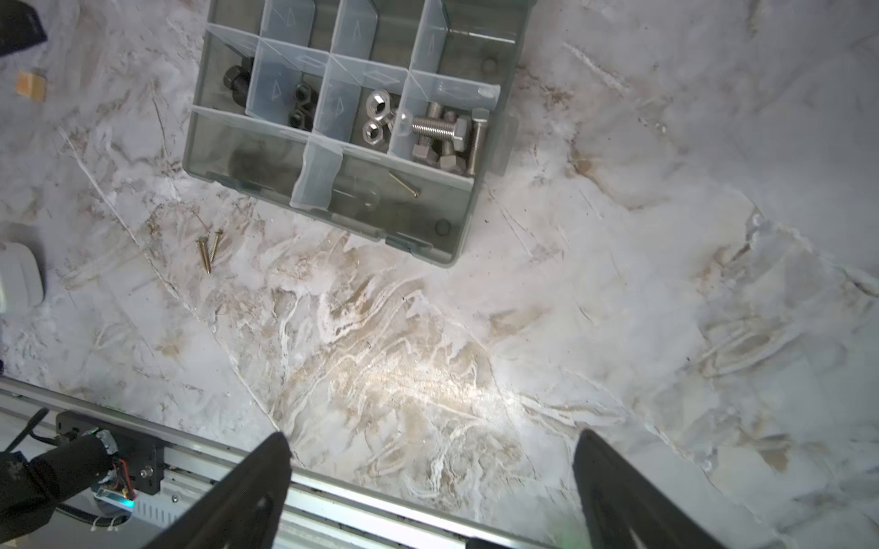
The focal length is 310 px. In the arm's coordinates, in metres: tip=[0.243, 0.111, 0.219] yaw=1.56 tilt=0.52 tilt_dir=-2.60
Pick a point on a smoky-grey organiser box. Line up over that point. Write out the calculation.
Smoky-grey organiser box: pixel (431, 50)
Going straight down, the gripper lands at: (493, 323)
Gap right in the picture ≈ -0.048 m
Gap up in the picture ≈ 0.223 m
Picture right, in the arm's axes = (cos(yaw), sin(yaw)) = (cos(1.56), sin(1.56)) = (0.011, 1.000)
Picture up, in the arm's axes = (-sin(yaw), cos(yaw)) = (-1.000, 0.011)
Move = gap right * picture right + gap up * picture up = -0.048 * (0.011, 1.000) + 0.223 * (-1.000, 0.011) = (-0.224, -0.046) m
Target = tip + move = (0.243, 0.111) + (-0.224, -0.046) = (0.019, 0.065) m
Length of the move = sqrt((-0.224)^2 + (-0.046)^2) = 0.229 m
Already lined up (within 0.02 m)? 0.229 >= 0.02, so no
